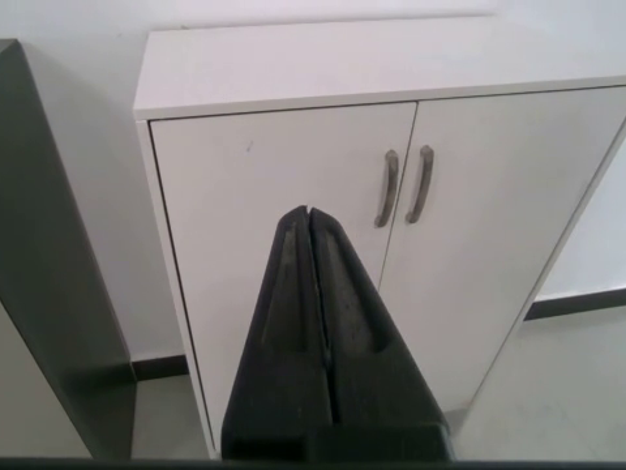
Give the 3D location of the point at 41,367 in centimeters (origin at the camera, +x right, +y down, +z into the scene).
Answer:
(-38.1, 18.6, 55.4)

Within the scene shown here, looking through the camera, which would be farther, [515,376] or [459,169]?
[515,376]

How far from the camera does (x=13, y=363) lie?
53.8 centimetres

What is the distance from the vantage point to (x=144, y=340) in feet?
3.209

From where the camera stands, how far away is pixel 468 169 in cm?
57.0

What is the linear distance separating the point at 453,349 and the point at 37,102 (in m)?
0.849

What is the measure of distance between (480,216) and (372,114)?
0.264 meters

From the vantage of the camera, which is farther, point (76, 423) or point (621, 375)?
point (621, 375)

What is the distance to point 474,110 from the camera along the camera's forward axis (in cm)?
51.4

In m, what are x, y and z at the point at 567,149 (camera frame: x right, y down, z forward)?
(0.333, -0.112, 0.591)

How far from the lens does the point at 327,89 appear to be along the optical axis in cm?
46.2

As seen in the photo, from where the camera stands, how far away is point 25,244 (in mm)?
529

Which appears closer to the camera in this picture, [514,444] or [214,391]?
[214,391]

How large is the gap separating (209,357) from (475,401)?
2.193ft

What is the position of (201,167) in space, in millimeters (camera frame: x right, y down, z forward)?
(-120, -71, 446)

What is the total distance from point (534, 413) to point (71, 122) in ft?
3.889

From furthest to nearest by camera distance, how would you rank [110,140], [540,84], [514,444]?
[514,444], [110,140], [540,84]

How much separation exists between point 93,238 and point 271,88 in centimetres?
52.5

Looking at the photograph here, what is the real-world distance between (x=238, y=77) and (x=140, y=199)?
14.66 inches

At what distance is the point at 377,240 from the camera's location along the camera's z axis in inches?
23.68

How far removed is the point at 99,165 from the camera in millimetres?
701

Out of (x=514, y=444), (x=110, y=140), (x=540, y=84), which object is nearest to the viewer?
(x=540, y=84)

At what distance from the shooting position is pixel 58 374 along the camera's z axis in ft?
1.930
